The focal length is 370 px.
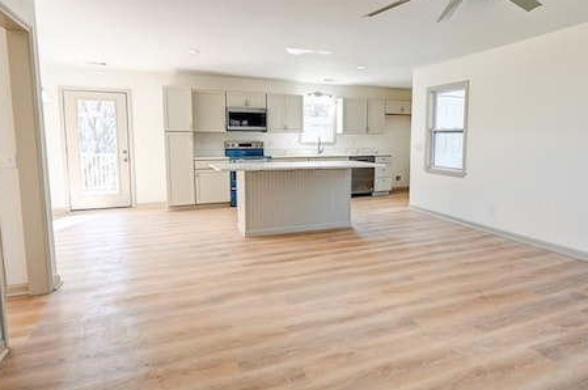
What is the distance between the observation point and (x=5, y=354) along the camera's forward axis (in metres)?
2.33

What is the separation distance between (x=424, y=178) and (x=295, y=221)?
2377 millimetres

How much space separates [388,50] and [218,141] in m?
3.69

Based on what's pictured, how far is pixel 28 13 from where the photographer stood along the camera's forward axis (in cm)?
281

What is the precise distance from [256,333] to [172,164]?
4.50m

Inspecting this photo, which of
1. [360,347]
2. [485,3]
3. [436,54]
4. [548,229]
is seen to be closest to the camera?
[360,347]

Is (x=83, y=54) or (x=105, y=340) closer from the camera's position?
(x=105, y=340)

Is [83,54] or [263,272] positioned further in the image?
[83,54]

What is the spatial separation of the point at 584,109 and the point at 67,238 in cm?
597

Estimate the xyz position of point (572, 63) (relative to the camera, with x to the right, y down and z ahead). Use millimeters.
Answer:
(2876, -1355, 3463)

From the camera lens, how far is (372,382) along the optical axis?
6.36ft

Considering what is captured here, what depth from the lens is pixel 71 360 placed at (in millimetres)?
2260

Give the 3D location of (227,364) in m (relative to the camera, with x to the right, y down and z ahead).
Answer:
(-0.36, 0.94, 2.15)

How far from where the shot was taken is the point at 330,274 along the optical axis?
3396 mm

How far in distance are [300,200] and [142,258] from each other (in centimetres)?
195

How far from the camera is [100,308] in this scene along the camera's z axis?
2.88m

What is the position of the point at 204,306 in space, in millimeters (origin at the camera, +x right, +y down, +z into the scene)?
(-643, 821, 2845)

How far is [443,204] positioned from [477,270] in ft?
7.13

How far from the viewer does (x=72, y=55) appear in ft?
17.0

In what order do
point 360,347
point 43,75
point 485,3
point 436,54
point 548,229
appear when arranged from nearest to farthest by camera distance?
point 360,347
point 485,3
point 548,229
point 436,54
point 43,75

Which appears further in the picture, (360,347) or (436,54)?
(436,54)

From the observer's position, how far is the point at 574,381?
185 cm

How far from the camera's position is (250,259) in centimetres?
385
